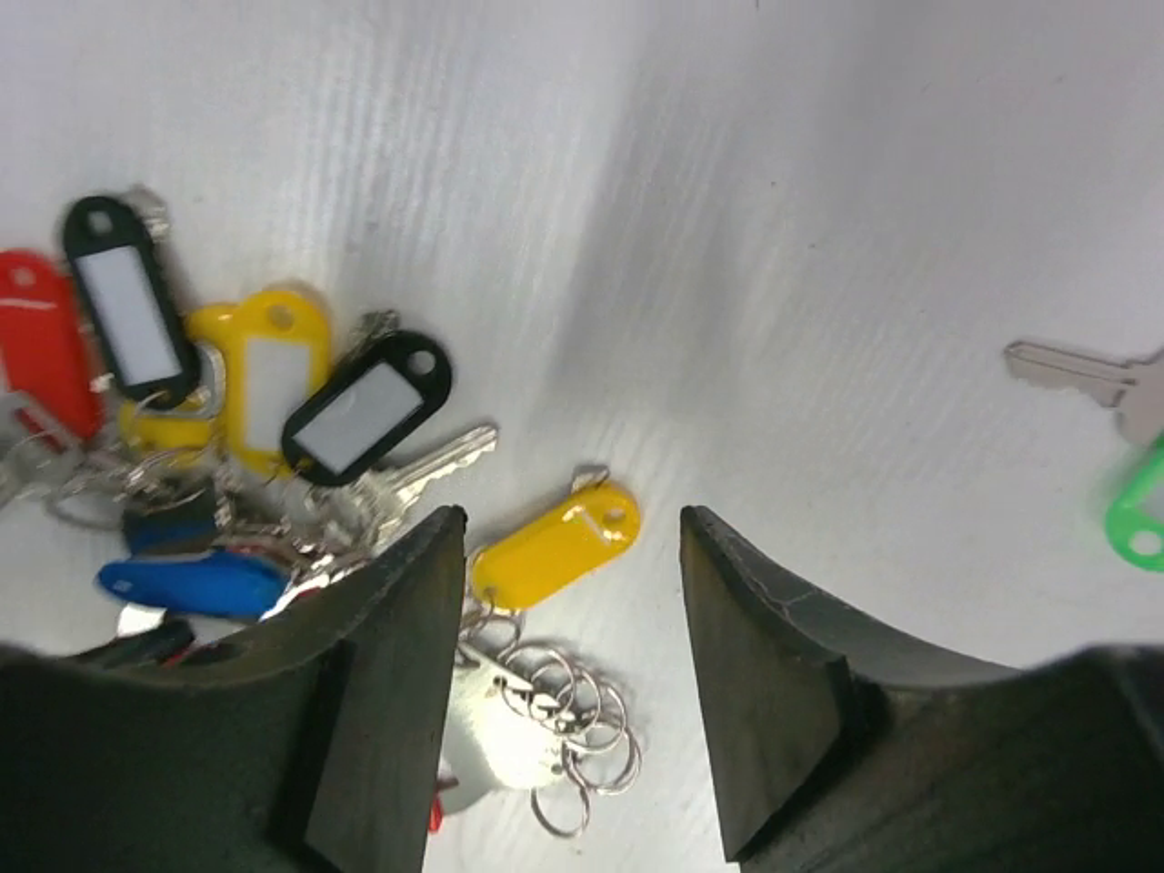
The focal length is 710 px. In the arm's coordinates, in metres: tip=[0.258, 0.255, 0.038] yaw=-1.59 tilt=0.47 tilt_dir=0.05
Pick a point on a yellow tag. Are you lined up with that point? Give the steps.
Yellow tag: pixel (588, 528)
Going straight down, the gripper lands at: (577, 458)
Offset right in the image ≈ 0.002 m
Offset up in the image ≈ -0.018 m
Image right, in the arm's axes = (cos(yaw), sin(yaw)) = (cos(-1.59), sin(-1.59)) = (-0.019, -1.000)
Image up, in the arm's axes = (-sin(yaw), cos(yaw)) = (1.000, -0.019)
Move = offset right * image right + offset up * image up = 0.002 * (-0.019, -1.000) + (-0.018) * (1.000, -0.019) = (-0.018, -0.002) m
New position = tip + move = (0.258, 0.255) + (-0.018, -0.002) = (0.240, 0.253) m
Distance to move = sqrt((-0.018)^2 + (-0.002)^2) = 0.018 m
Lined up (within 0.02 m)? 0.018 < 0.02, so yes
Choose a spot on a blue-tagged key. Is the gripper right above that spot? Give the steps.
Blue-tagged key: pixel (215, 582)
Going straight down, the gripper lands at: (577, 458)
Offset right in the image ≈ -0.095 m
Offset up in the image ≈ -0.035 m
Image right, in the arm's axes = (cos(yaw), sin(yaw)) = (cos(-1.59), sin(-1.59)) = (-0.019, -1.000)
Image up, in the arm's axes = (-sin(yaw), cos(yaw)) = (1.000, -0.019)
Move = offset right * image right + offset up * image up = -0.095 * (-0.019, -1.000) + (-0.035) * (1.000, -0.019) = (-0.033, 0.096) m
New position = tip + move = (0.258, 0.255) + (-0.033, 0.096) = (0.225, 0.351) m
Distance to move = sqrt((-0.033)^2 + 0.096^2) = 0.102 m
Lined up (within 0.02 m)? 0.102 >= 0.02, so no
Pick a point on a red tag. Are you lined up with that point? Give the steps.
Red tag: pixel (42, 346)
Going straight down, the gripper lands at: (577, 458)
Offset right in the image ≈ -0.125 m
Offset up in the image ≈ 0.029 m
Image right, in the arm's axes = (cos(yaw), sin(yaw)) = (cos(-1.59), sin(-1.59)) = (-0.019, -1.000)
Image up, in the arm's axes = (-sin(yaw), cos(yaw)) = (1.000, -0.019)
Move = offset right * image right + offset up * image up = -0.125 * (-0.019, -1.000) + 0.029 * (1.000, -0.019) = (0.031, 0.124) m
New position = tip + move = (0.258, 0.255) + (0.031, 0.124) = (0.289, 0.379) m
Distance to move = sqrt(0.031^2 + 0.124^2) = 0.128 m
Lined up (within 0.02 m)? 0.128 >= 0.02, so no
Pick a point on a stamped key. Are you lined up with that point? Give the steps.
Stamped key: pixel (1130, 386)
Going straight down, the gripper lands at: (577, 458)
Offset right in the image ≈ 0.129 m
Offset up in the image ≈ 0.021 m
Image right, in the arm's axes = (cos(yaw), sin(yaw)) = (cos(-1.59), sin(-1.59)) = (-0.019, -1.000)
Image up, in the arm's axes = (-sin(yaw), cos(yaw)) = (1.000, -0.019)
Move = offset right * image right + offset up * image up = 0.129 * (-0.019, -1.000) + 0.021 * (1.000, -0.019) = (0.019, -0.129) m
New position = tip + move = (0.258, 0.255) + (0.019, -0.129) = (0.277, 0.126) m
Distance to move = sqrt(0.019^2 + (-0.129)^2) = 0.130 m
Lined up (within 0.02 m)? 0.130 >= 0.02, so no
